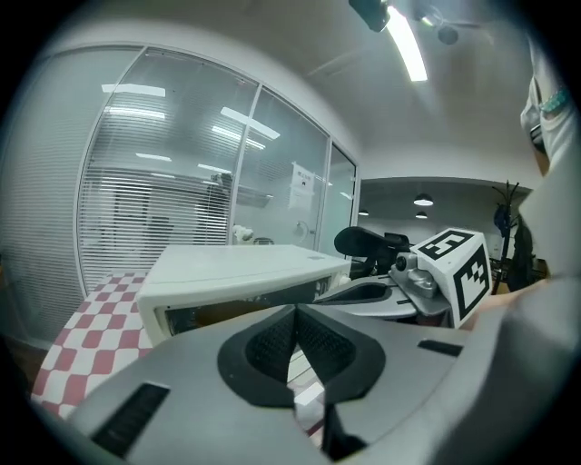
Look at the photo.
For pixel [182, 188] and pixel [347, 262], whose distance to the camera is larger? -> pixel [182, 188]
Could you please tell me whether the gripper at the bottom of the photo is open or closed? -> The gripper looks closed, with its two black fingers meeting at their tips.
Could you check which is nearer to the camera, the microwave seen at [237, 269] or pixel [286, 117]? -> microwave seen at [237, 269]
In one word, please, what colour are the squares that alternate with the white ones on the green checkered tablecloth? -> Red
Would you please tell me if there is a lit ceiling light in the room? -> Yes, there is a bright light on the ceiling.
